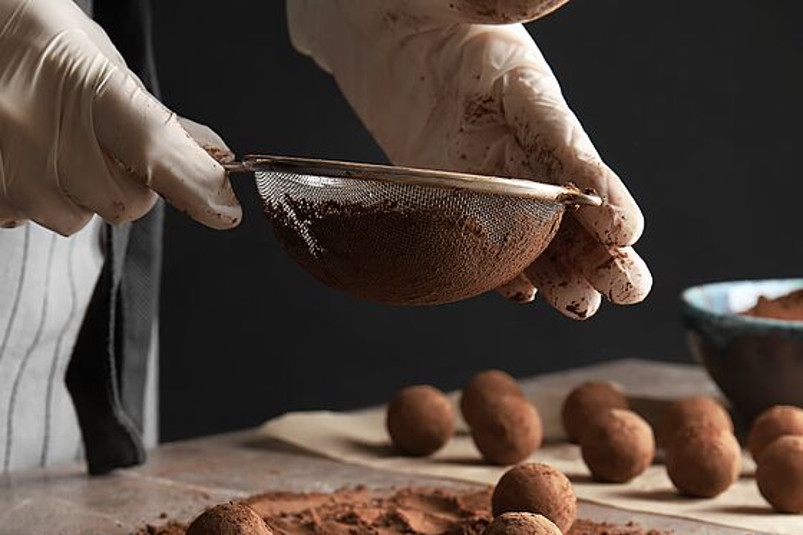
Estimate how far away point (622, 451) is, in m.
0.736
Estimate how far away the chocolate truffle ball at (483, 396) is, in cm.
80.8
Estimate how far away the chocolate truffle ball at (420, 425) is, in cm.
78.3
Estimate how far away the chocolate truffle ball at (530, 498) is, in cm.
63.3
